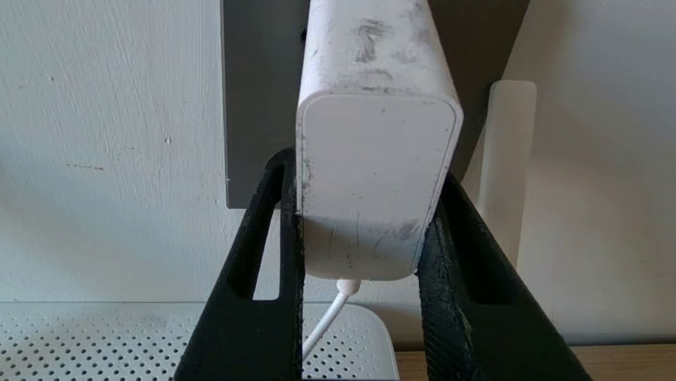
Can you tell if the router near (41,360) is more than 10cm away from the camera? Yes
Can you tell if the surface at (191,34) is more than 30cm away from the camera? No
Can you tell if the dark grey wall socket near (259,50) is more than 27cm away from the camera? No
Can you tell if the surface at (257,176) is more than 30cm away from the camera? No
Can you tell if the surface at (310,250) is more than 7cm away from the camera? Yes
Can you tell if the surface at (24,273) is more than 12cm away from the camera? Yes
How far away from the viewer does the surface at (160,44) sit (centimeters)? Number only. 14.1
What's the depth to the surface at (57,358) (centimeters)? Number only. 19.7
